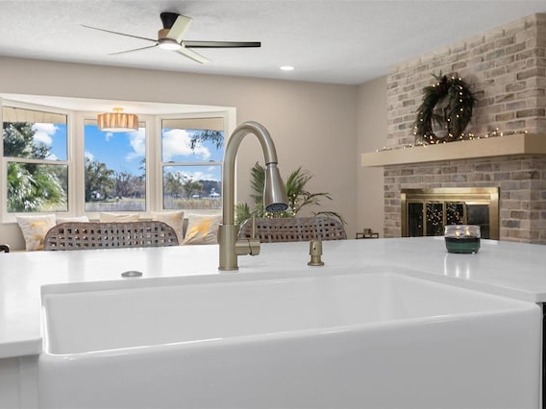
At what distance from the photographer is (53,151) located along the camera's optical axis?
6619 millimetres

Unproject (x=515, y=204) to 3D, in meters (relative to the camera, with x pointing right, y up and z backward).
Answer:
(1.91, 0.00, -4.35)

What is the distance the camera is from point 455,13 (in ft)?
13.9

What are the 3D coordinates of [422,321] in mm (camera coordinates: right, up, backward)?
(231, -181, -855)

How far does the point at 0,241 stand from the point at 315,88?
158 inches

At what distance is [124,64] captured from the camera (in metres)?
6.00

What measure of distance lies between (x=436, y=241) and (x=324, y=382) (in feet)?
4.42

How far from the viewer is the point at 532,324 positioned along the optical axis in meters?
0.95

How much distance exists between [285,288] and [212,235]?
5.15 metres

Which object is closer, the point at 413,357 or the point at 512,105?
the point at 413,357

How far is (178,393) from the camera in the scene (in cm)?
73

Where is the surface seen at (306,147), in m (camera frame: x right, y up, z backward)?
(0.41, 0.71, -6.92)

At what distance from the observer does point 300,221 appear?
2160 millimetres

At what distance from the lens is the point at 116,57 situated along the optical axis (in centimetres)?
564

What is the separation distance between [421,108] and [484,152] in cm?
91

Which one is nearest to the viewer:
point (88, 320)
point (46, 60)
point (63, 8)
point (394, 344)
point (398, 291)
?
point (394, 344)

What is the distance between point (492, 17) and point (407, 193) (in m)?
1.99

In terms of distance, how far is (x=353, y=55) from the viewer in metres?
5.55

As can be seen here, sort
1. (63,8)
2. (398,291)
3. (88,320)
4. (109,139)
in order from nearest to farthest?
1. (88,320)
2. (398,291)
3. (63,8)
4. (109,139)

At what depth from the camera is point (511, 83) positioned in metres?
4.43

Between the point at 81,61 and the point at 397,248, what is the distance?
198 inches

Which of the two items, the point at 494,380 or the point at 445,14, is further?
the point at 445,14

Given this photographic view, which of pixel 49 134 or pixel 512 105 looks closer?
pixel 512 105
